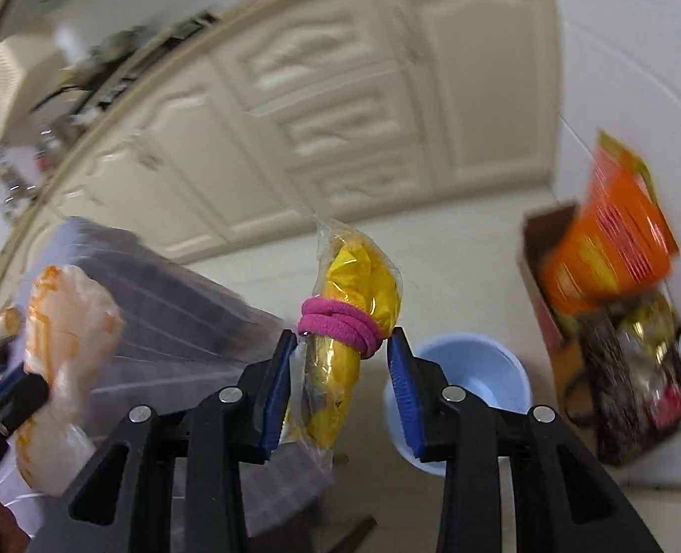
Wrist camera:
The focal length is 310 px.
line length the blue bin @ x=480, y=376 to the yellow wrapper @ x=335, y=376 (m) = 0.617
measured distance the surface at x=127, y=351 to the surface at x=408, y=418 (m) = 0.283
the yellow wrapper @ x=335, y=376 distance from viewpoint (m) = 0.108
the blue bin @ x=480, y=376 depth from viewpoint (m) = 0.606
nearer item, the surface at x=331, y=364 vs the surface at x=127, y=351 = surface at x=331, y=364
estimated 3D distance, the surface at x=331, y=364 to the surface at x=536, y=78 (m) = 0.826
